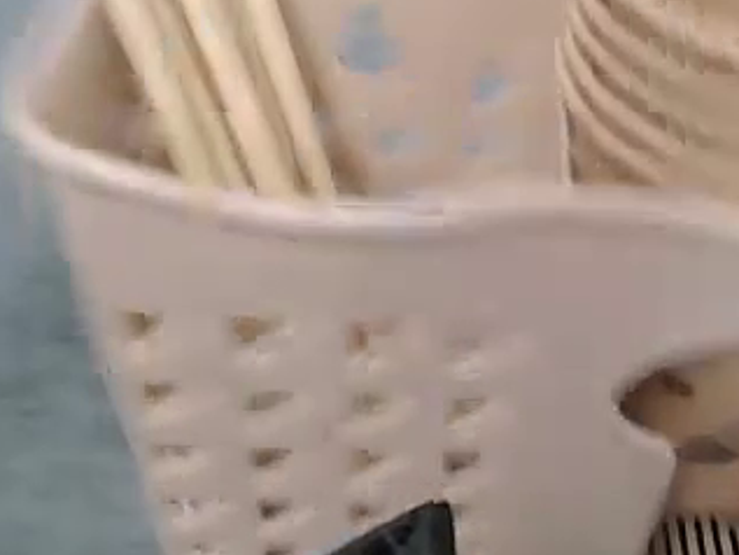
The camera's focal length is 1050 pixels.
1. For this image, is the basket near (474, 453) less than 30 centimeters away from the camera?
Yes
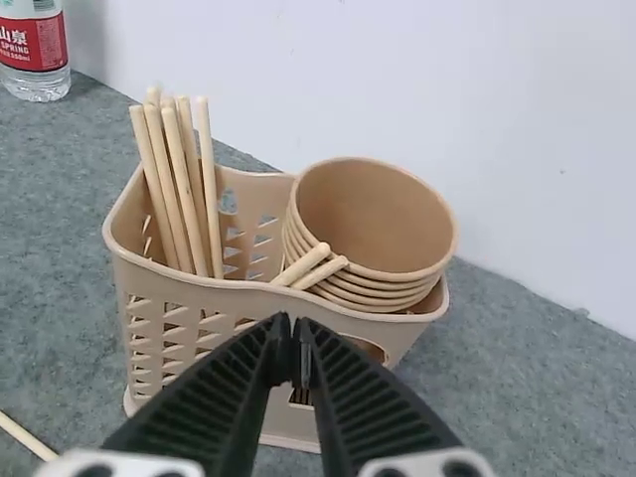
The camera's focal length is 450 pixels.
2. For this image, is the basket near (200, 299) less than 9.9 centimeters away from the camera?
No
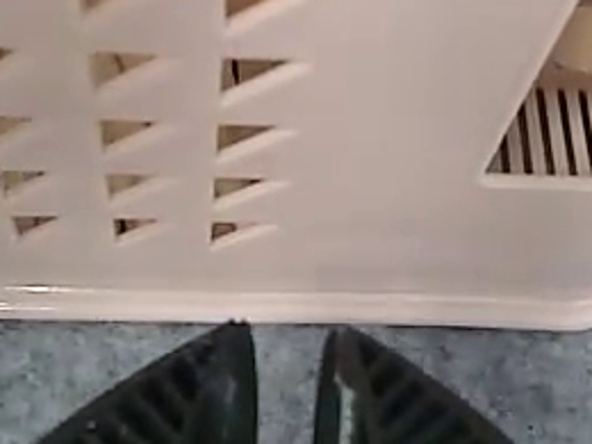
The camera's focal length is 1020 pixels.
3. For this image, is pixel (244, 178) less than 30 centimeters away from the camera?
Yes
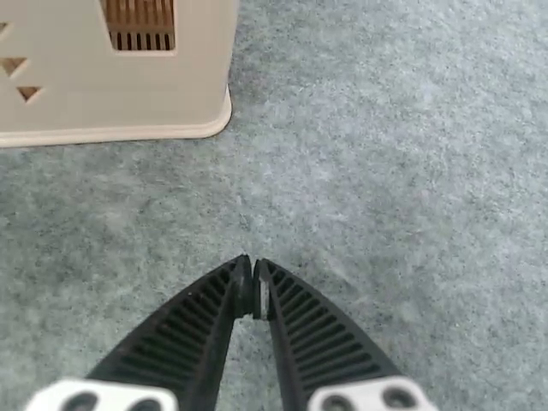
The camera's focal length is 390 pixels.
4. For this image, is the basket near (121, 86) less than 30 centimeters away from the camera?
Yes
